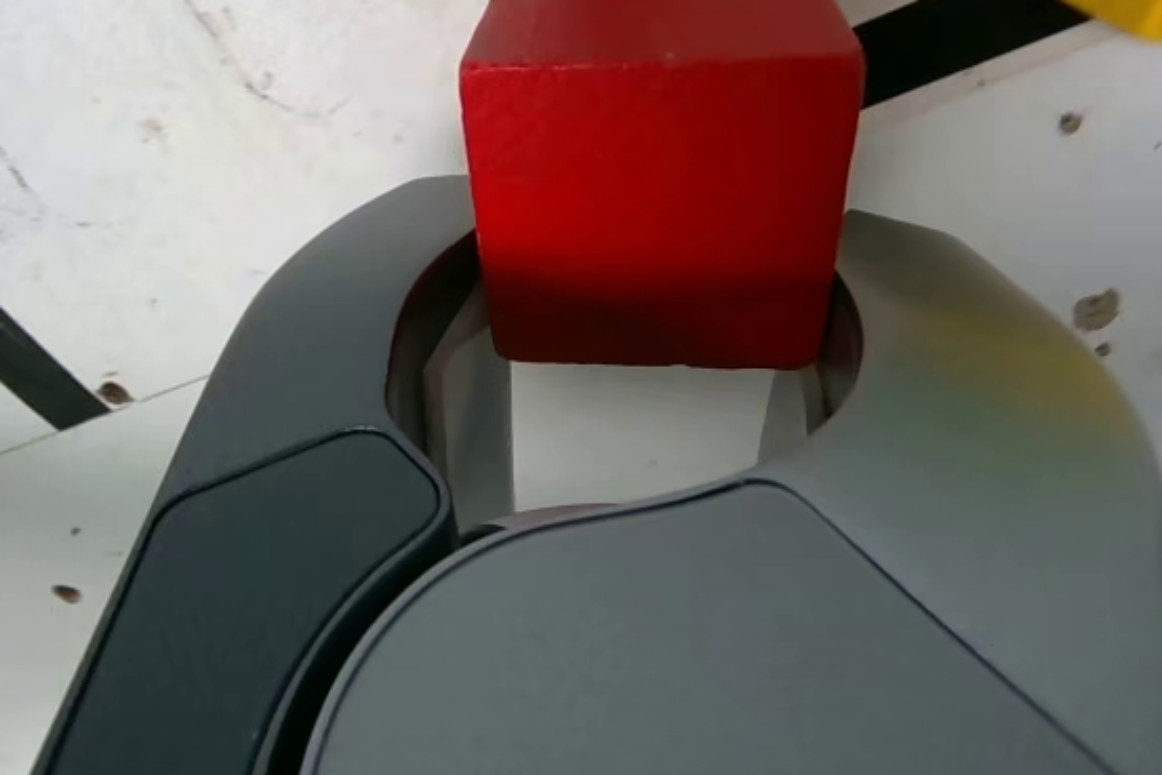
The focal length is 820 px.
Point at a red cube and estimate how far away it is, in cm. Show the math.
Pixel: (664, 104)
Edges: (470, 160), (849, 160)
Apparent span = 849 - 470 = 379 px
Real span ≈ 3.9 cm
Depth = focal length * real span / apparent span = 820 * 3.9 / 379 = 8.4 cm
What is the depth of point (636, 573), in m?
0.060
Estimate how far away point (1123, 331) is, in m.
0.199
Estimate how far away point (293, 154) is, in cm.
18.0
